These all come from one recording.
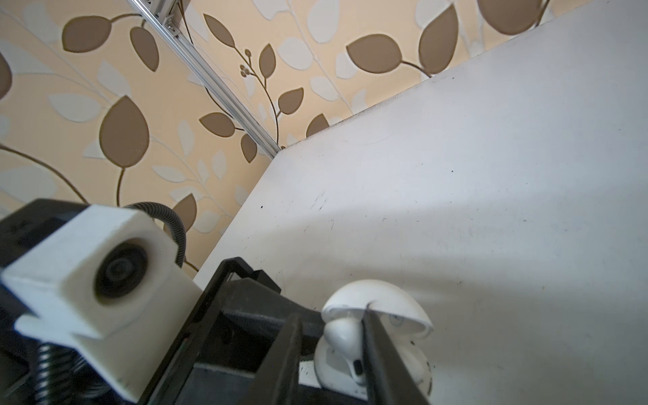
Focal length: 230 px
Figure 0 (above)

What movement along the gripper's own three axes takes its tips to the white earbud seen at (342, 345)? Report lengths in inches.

Right 0.2 inches, down 0.0 inches, back 0.3 inches

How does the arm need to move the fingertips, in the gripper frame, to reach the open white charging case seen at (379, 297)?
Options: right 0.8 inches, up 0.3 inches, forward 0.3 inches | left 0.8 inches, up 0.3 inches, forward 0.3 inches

right 0.8 inches, up 0.3 inches, forward 0.3 inches

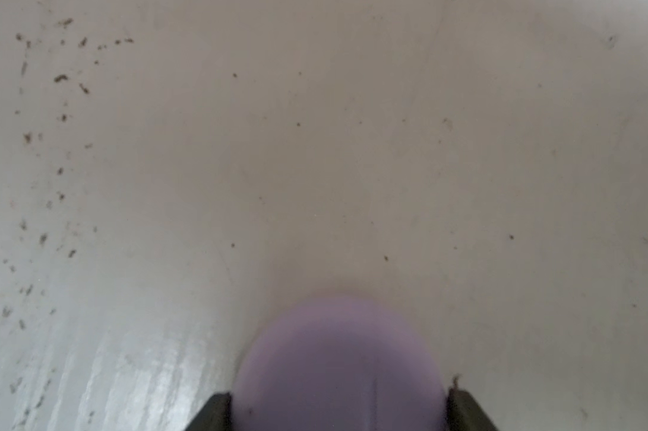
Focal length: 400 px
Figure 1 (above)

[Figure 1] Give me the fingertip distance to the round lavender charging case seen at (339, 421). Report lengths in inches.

0.4 inches

